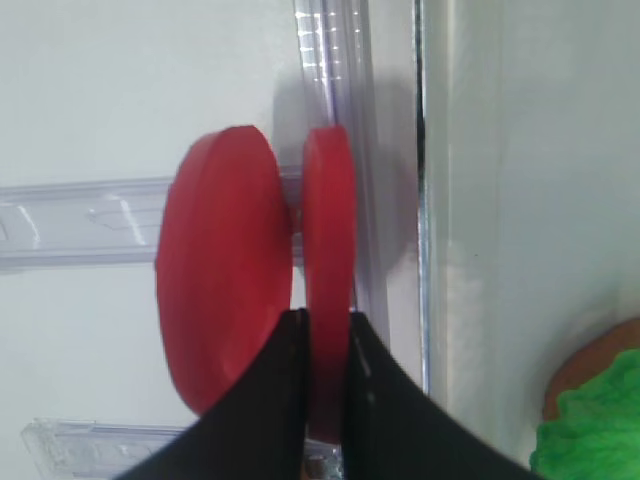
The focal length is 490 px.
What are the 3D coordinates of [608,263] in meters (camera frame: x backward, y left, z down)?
(-0.170, -0.099, 0.016)

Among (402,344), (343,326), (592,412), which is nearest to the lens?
(343,326)

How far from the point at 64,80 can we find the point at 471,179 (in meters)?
0.14

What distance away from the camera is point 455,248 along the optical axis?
177 mm

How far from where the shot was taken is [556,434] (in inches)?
6.86

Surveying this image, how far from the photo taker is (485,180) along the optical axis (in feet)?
0.54

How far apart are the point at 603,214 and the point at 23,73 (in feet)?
0.67

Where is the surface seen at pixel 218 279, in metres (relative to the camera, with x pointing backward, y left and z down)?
(-0.111, 0.023, 0.014)

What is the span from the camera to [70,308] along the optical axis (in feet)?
0.71

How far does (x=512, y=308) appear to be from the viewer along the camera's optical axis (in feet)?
0.60

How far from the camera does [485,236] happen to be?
173mm

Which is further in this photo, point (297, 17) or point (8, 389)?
point (8, 389)

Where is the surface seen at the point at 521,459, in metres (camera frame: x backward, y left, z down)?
(-0.214, -0.087, 0.105)

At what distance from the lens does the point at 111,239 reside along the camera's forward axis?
0.649 ft

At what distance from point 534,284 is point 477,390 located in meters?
0.05

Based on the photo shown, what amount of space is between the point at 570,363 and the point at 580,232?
5.4 cm

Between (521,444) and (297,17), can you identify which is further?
(521,444)

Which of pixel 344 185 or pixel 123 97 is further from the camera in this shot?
pixel 123 97

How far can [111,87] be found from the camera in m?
0.17

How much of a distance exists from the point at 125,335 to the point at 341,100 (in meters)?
0.14

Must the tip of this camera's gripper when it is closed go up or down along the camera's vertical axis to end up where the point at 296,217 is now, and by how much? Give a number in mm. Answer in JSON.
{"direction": "up", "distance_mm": 28}

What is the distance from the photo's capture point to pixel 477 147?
16.1 centimetres

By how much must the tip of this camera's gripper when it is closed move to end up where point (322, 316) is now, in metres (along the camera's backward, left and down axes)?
(0.028, 0.001, -0.009)

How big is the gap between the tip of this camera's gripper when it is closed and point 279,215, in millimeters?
51

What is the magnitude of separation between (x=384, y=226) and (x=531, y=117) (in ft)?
0.19

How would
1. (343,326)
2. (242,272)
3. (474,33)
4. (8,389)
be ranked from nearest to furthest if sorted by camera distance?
(343,326)
(242,272)
(474,33)
(8,389)

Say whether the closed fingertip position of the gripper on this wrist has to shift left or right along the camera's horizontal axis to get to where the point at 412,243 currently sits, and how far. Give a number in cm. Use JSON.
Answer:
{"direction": "right", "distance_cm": 3.2}
